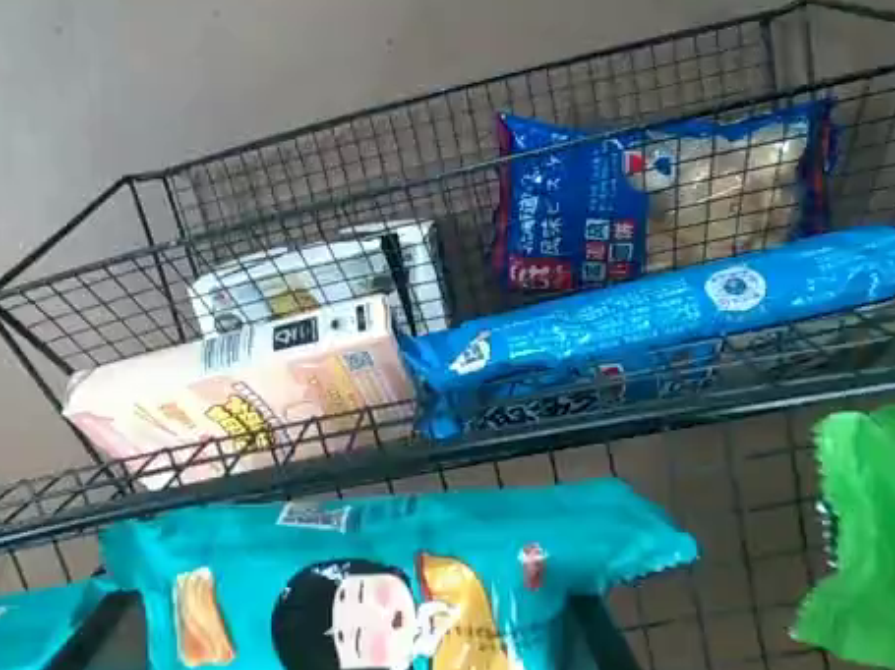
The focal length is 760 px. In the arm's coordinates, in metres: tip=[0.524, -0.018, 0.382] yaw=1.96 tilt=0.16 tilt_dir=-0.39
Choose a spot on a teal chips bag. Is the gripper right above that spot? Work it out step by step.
Teal chips bag: at (398, 621)
Spot straight below the gripper: (358, 605)
Error right in the picture ≈ 0.010 m
Error up in the picture ≈ 0.005 m (as if seen from straight overhead; perspective puts the point's pixel below the landing spot)
Picture right, in the arm's axes = (cos(yaw), sin(yaw)) = (cos(1.96), sin(1.96)) = (-0.379, 0.925)
Picture up, in the arm's axes = (-sin(yaw), cos(yaw)) = (-0.925, -0.379)
Move = error right × picture right + error up × picture up = 0.010 × (-0.379, 0.925) + 0.005 × (-0.925, -0.379) = (-0.008, 0.007) m
Target = tip + move = (0.524, -0.018) + (-0.008, 0.007) = (0.516, -0.011) m
Length of the move = √((-0.008)² + 0.007²) = 0.011 m
Lined up (within 0.02 m)? 0.011 < 0.02, so yes
